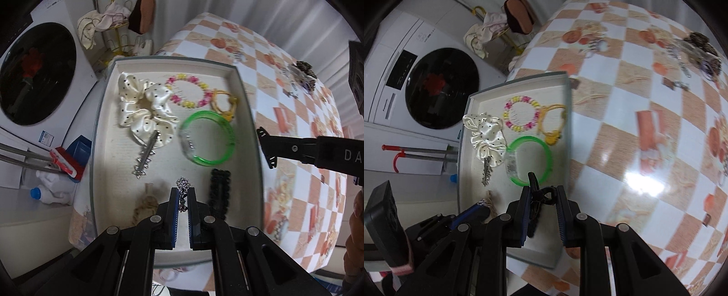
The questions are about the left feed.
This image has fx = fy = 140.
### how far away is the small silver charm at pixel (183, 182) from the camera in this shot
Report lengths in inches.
5 inches

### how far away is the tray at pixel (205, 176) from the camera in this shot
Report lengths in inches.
7 inches

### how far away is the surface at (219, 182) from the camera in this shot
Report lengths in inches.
7 inches

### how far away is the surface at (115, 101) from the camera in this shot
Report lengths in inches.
7 inches

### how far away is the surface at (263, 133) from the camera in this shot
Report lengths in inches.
5 inches

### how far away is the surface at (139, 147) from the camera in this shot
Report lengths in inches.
7 inches

